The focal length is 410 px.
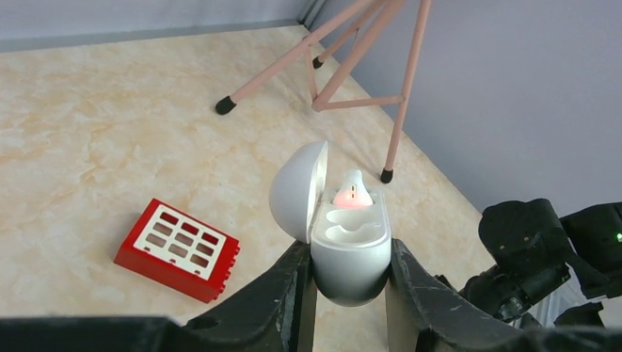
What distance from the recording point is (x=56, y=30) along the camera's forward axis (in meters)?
0.545

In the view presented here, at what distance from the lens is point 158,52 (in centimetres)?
60.6

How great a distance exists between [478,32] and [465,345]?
0.828m

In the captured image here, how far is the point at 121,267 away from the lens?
1.289 feet

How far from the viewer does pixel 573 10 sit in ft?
2.207

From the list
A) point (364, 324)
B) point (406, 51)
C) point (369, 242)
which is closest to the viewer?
point (369, 242)

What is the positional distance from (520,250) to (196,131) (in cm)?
41.4

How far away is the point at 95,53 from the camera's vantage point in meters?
0.543

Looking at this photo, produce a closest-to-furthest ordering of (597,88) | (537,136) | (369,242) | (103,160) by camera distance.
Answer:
1. (369,242)
2. (103,160)
3. (597,88)
4. (537,136)

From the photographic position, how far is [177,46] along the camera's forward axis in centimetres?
63.6

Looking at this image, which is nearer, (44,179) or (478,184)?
(44,179)

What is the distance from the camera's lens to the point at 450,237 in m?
0.713

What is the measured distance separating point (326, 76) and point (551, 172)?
1.618 ft

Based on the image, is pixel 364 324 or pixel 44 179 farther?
pixel 364 324

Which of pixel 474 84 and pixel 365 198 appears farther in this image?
pixel 474 84

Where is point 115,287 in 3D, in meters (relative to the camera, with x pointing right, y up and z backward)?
(-0.176, -0.101, -0.379)

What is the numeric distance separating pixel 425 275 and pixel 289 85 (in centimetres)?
66.0

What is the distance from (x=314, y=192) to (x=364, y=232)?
0.067 ft

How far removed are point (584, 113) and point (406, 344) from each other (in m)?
0.800

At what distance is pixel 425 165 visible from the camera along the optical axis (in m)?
0.823

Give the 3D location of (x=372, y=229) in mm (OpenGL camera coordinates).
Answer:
(18, -16, -120)

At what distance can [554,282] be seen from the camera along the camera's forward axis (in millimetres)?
381

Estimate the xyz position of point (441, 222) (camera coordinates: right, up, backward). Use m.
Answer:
(0.241, -0.086, -0.727)
